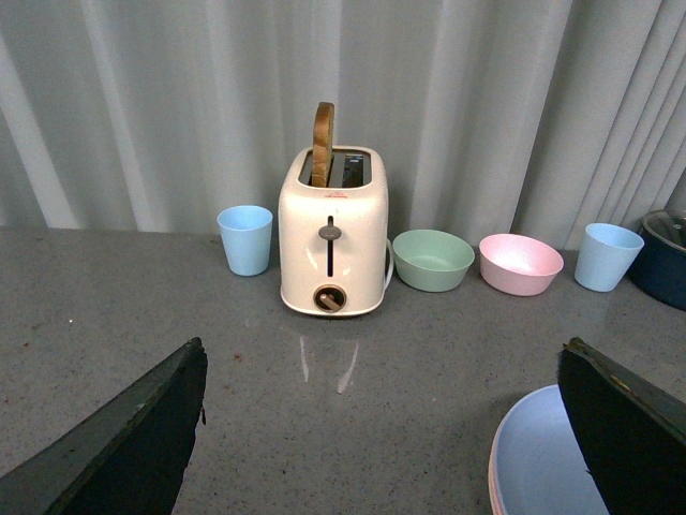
What depth does the camera see point x=262, y=299 at? 581 mm
Which one is farther, camera-wise: point x=467, y=437 or point x=386, y=45? point x=386, y=45
quick check: point x=117, y=48 or point x=124, y=489 closer to cam? point x=124, y=489
Out of point x=25, y=46 and point x=565, y=377, which one is the farther away? point x=25, y=46
What's the straight distance from point x=386, y=45 over to point x=467, y=437? 514 mm
